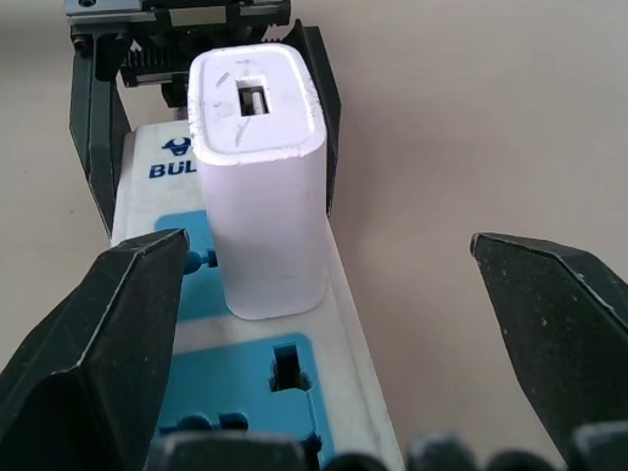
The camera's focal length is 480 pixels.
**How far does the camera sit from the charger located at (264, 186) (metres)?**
0.089 metres

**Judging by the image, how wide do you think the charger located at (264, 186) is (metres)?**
0.024 metres

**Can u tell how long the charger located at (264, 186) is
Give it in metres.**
0.061 metres

